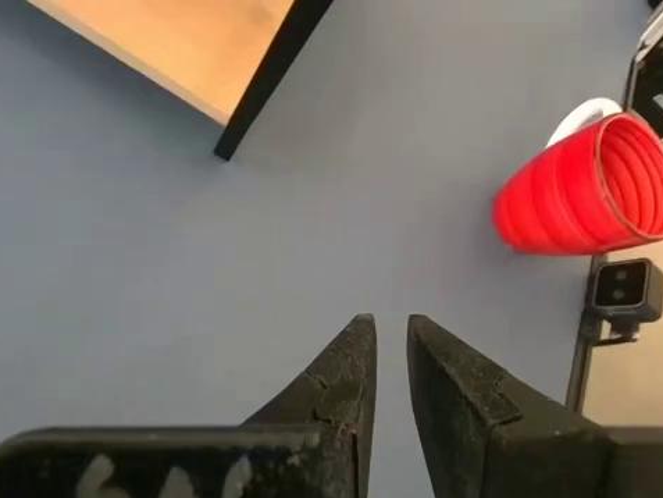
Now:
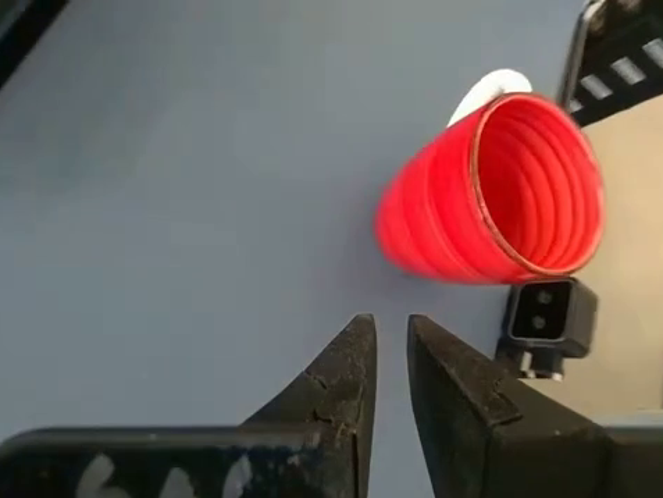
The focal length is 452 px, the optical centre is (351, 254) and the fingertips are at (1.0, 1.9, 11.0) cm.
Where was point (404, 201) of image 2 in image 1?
[532, 188]
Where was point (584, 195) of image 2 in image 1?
out of view
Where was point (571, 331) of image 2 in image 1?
[648, 298]
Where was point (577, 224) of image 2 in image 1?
[660, 209]
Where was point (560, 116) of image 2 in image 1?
[648, 131]
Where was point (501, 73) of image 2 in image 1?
[597, 100]
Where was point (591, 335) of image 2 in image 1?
[662, 304]
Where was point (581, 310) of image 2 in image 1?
[655, 282]
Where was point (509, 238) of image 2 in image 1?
[622, 213]
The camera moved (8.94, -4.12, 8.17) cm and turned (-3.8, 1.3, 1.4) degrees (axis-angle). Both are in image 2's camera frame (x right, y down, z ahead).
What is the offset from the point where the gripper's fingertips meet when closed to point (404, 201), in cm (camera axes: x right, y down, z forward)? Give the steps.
In image 1: (532, 188)
Lens distortion: small
With the camera's turn undone = (532, 188) rotated by (3.8, -1.3, -1.4) degrees = (520, 153)
Disparity in x = 520 − 404 = 116 px
Pixels from centre = 520 − 351 = 169 px
Depth = (focal length × move right − pixels from centre × move ahead) ÷ disparity = (452 × 8.94 − 169 × 8.17) ÷ 116 = (4040.88 − 1380.73) ÷ 116 = 2660.15 ÷ 116 = 22.9 cm
Right of the camera = (x − centre x) × depth ÷ focal length = (404 − 351) × 22.9 ÷ 452 = 2.7 cm
Down from the camera = (y − centre y) × depth ÷ focal length = (201 − 254) × 22.9 ÷ 452 = -2.7 cm
From the fingertips = (right, down, depth) − fingertips = (2.7, -2.7, 22.9) − (1.0, 1.9, 11.0) = (1.7, -4.6, 11.9) cm
Between the fingers? no
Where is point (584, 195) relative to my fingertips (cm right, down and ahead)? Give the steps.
In image 1: out of view, so can't triangulate
Depth ≈ 22.5 cm
Right of the camera = (x − centre x) × depth ÷ focal length = (584 − 351) × 22.5 ÷ 452 = 11.6 cm
Down from the camera = (y − centre y) × depth ÷ focal length = (195 − 254) × 22.5 ÷ 452 = -2.9 cm
From the fingertips = (right, down, depth) − fingertips = (11.6, -2.9, 22.5) − (1.0, 1.9, 11.0) = (10.6, -4.8, 11.5) cm
Between the fingers? no
